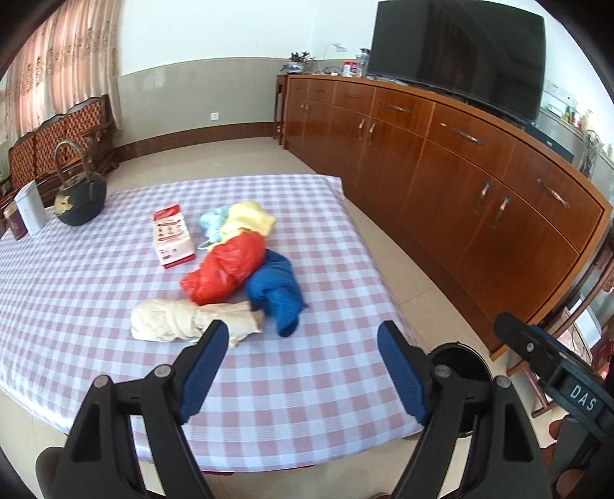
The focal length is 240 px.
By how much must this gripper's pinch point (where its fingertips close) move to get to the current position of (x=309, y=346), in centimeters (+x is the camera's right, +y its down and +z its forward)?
(1.0, 5.1, 9.5)

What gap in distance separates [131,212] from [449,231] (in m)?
1.049

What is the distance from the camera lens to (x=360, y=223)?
1245 mm

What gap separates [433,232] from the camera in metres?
0.893

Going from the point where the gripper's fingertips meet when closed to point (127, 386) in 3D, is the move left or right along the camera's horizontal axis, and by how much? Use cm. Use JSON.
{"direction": "left", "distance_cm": 6.3}

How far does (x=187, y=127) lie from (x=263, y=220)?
98.65 inches

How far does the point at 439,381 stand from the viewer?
0.064 metres

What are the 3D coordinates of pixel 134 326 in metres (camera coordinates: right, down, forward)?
(-0.180, 0.070, 0.202)

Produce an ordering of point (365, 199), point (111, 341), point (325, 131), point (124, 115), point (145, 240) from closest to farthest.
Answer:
1. point (111, 341)
2. point (145, 240)
3. point (365, 199)
4. point (325, 131)
5. point (124, 115)

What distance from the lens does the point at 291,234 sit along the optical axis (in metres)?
0.358

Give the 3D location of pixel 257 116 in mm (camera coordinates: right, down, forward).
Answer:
(-480, -1632, 2250)

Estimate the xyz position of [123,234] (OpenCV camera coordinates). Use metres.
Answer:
(-0.317, -0.049, 0.333)

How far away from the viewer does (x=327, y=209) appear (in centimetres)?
41.7

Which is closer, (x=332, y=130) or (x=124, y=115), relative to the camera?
(x=332, y=130)

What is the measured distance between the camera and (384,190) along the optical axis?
3.650 feet

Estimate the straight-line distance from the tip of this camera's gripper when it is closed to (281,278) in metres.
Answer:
0.081

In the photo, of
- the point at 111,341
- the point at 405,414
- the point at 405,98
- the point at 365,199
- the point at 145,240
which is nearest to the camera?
the point at 405,414

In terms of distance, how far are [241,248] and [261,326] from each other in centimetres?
7.8

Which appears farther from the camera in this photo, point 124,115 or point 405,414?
point 124,115

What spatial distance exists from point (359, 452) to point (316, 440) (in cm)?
5.0

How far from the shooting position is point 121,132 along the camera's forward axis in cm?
164.7

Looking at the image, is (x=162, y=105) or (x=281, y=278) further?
(x=162, y=105)

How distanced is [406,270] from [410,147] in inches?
22.09

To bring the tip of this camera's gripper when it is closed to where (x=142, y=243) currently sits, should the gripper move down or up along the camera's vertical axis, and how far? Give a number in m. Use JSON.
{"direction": "up", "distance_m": 0.064}

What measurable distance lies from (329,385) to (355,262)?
0.176 meters

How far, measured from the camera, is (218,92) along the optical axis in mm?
1882

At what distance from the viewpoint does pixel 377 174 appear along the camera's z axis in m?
1.119
